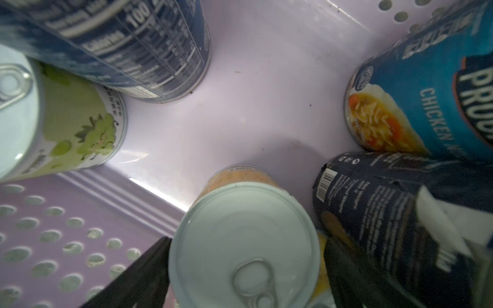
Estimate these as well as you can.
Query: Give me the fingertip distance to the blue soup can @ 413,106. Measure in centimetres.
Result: 11
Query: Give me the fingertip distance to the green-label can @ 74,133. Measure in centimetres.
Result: 11
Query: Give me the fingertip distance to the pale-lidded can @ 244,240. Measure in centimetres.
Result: 2
